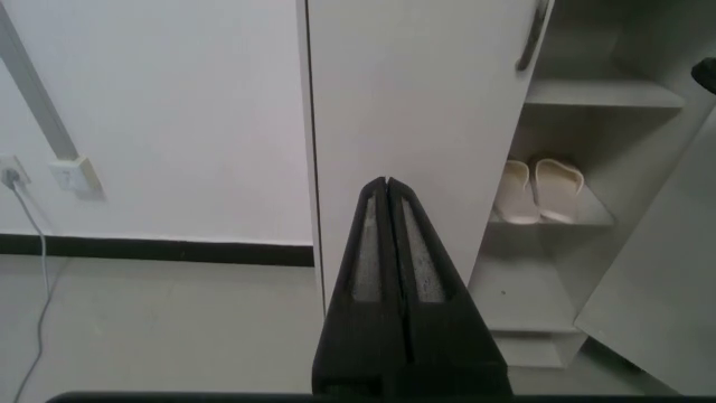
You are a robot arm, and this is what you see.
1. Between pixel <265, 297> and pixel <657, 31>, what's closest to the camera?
pixel <657, 31>
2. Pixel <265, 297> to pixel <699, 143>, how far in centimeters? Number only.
89.8
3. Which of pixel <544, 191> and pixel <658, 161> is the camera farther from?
pixel <544, 191>
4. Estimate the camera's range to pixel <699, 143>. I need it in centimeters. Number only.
48.1
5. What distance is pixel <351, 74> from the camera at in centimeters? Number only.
42.7
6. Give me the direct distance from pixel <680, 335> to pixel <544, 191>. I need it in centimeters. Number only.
31.6
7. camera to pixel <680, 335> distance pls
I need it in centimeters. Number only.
60.3
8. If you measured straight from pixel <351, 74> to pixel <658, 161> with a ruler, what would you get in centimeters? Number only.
49.6
